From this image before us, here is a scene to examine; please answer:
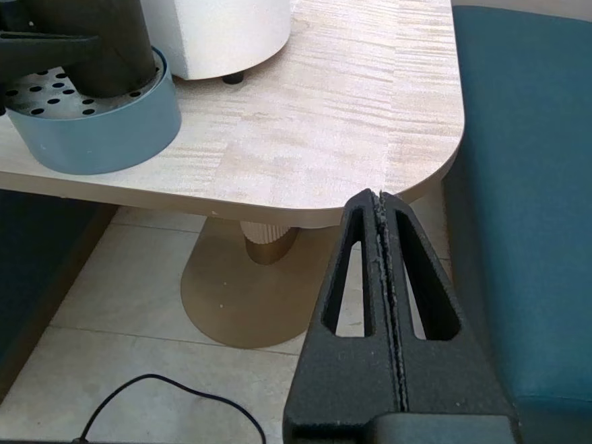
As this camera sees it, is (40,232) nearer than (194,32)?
No

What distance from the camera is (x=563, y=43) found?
110.0 centimetres

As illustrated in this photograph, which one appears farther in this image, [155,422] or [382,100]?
[155,422]

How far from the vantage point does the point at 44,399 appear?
957 millimetres

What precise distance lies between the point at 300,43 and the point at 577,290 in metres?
0.53

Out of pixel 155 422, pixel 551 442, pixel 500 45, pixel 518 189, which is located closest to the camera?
pixel 551 442

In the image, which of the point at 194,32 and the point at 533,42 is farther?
the point at 533,42

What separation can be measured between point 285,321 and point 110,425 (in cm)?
41.0

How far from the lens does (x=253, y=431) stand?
886 millimetres

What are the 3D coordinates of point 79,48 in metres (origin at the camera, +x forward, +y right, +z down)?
(0.295, -0.138, -0.111)

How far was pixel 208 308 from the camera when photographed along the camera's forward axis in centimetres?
106.4

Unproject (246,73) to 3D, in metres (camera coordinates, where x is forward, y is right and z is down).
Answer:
(0.443, -0.048, -0.147)

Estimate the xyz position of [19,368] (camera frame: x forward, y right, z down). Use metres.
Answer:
(0.988, -0.587, 0.313)

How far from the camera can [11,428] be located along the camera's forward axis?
0.93m

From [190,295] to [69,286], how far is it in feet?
0.97

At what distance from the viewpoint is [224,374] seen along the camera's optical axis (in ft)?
3.17

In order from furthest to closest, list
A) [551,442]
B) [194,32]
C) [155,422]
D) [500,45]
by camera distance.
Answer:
[500,45] → [155,422] → [551,442] → [194,32]

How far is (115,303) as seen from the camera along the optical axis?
109.4cm

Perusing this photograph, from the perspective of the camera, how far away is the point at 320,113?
0.40 meters

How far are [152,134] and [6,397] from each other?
2.937ft

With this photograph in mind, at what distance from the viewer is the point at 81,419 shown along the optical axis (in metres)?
0.93

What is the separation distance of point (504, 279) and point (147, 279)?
84.6 centimetres

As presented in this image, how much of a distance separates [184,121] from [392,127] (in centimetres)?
18.2
